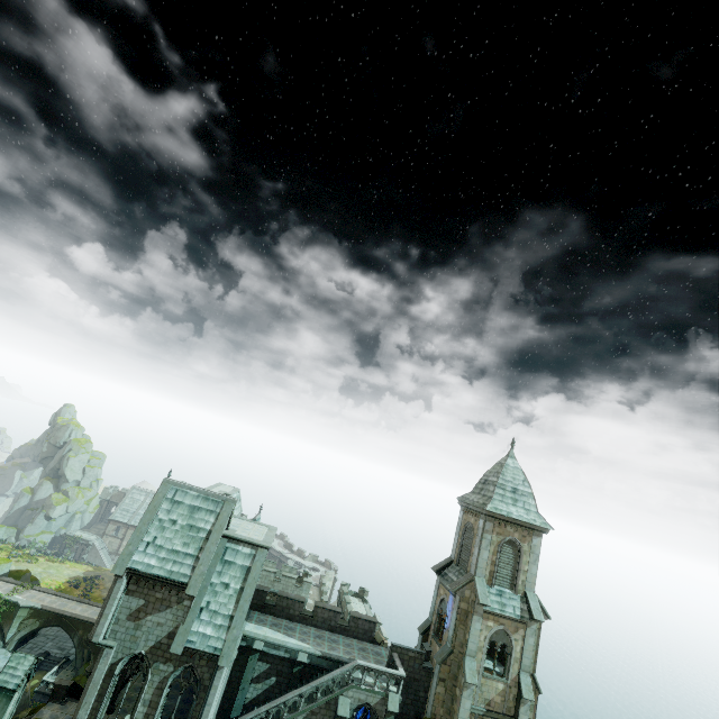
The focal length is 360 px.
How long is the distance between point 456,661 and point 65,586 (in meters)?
65.6

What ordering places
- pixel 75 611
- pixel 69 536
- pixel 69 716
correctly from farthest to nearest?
pixel 69 536 > pixel 75 611 > pixel 69 716

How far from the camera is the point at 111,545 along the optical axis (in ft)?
237

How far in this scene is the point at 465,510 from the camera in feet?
104

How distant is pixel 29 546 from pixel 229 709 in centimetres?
6678

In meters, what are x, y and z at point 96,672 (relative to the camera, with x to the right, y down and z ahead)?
(-15.94, 18.93, 21.75)

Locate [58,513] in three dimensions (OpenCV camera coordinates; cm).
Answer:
(-5836, 3000, 6981)

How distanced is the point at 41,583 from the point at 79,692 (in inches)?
1729

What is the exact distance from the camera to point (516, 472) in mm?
30844

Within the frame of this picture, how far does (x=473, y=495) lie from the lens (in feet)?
104

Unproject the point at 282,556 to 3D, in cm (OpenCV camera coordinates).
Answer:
(-1601, 4103, 7481)

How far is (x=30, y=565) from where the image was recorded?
196 feet

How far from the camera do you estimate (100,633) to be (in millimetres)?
22141

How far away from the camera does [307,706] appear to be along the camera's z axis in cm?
2355

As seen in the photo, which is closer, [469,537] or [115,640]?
[115,640]

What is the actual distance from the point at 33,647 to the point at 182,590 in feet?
126

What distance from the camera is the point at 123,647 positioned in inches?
884

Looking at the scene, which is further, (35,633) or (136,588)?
(35,633)

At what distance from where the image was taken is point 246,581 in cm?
2541

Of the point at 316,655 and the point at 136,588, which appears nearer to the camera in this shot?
the point at 136,588

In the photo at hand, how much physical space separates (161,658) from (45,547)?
67550 mm

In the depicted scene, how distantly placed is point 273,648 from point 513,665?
17.2m

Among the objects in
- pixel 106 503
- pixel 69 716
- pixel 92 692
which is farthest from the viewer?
pixel 106 503
